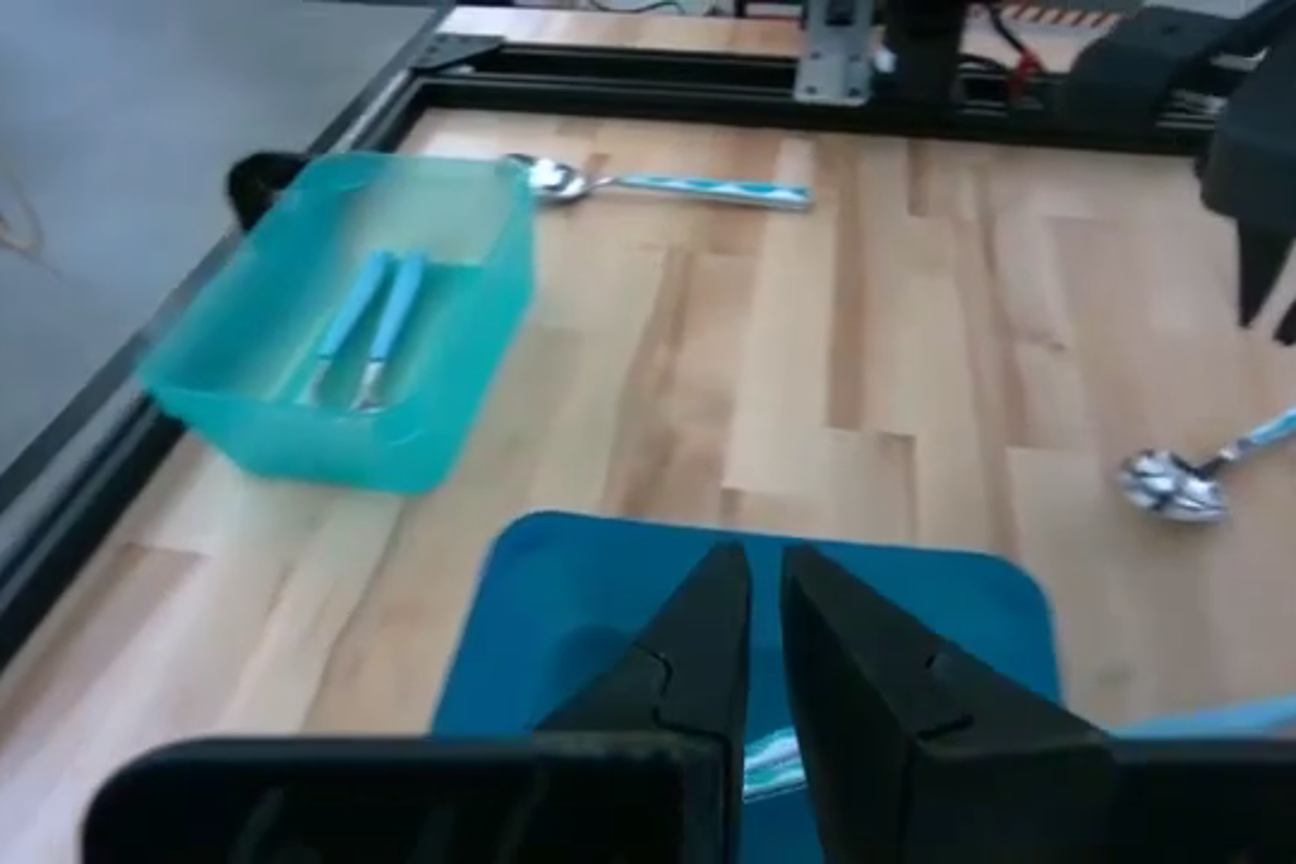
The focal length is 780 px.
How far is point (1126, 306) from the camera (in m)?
0.435
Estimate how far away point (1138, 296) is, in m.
0.439
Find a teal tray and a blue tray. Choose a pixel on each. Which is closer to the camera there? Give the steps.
Teal tray: pixel (368, 202), depth ≈ 44.4 cm
Blue tray: pixel (582, 572), depth ≈ 29.0 cm
Compare the depths: 29.0 < 44.4
Closer to the camera: blue tray
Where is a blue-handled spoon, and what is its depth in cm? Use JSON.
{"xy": [1170, 483], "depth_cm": 34.0}
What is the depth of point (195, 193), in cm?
202.5
